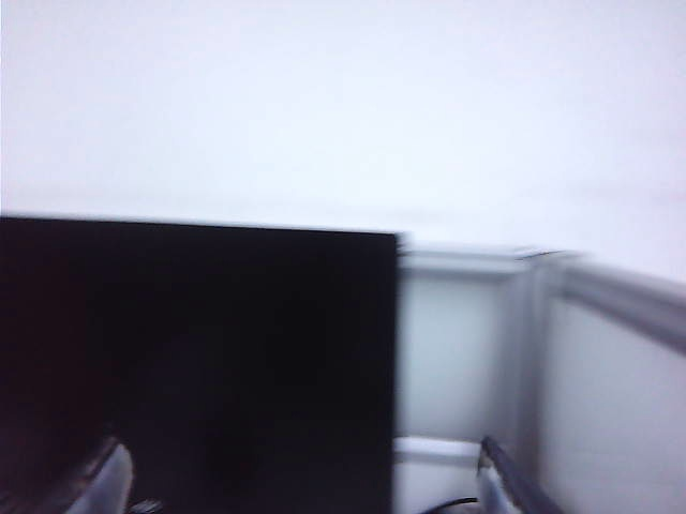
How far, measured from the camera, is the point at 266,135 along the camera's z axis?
2.296 feet

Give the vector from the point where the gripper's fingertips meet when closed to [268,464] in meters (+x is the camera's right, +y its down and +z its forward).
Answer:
(-0.076, 0.182, 0.418)

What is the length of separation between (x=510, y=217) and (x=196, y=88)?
0.483 metres

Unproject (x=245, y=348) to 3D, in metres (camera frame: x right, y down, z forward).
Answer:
(-0.108, 0.097, 0.508)

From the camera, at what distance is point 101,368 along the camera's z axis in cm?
52.6

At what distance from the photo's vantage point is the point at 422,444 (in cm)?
70.2

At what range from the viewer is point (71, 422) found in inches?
21.02

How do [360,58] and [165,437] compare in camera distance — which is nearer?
[165,437]

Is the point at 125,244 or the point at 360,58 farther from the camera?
the point at 360,58

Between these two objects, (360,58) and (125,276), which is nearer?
(125,276)

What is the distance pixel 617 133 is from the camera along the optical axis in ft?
2.203

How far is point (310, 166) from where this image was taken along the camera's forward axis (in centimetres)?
69.9

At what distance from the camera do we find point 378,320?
1.617 ft

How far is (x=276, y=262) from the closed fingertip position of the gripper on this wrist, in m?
0.413

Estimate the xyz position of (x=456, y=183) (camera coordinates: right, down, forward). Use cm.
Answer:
(15.1, -10.1, 68.7)

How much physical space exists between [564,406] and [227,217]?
511 millimetres

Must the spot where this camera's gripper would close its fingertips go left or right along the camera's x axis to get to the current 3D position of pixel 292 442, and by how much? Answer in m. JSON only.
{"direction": "left", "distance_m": 0.050}

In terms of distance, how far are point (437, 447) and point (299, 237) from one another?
398 mm

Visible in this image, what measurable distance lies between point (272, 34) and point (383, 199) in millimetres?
281

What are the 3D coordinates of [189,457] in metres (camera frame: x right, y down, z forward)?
(-0.171, 0.216, 0.523)

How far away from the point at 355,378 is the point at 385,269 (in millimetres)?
116

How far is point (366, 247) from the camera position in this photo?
0.493 metres

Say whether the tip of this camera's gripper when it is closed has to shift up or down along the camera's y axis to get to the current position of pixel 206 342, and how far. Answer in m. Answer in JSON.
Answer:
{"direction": "down", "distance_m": 0.054}

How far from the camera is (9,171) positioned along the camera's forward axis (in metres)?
0.725

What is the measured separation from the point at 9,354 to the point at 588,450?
0.655 metres
